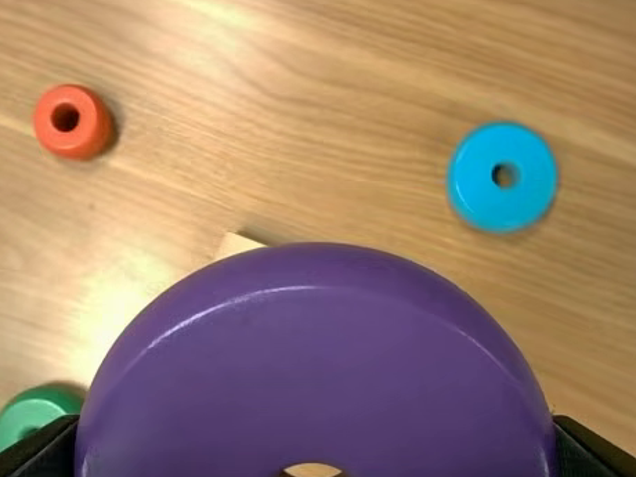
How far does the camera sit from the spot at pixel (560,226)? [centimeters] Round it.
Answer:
around 32 cm
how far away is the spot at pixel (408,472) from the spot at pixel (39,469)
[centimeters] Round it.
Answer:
around 5 cm
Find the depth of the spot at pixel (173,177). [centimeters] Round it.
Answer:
around 33 cm
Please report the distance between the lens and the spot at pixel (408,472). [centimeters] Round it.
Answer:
around 8 cm
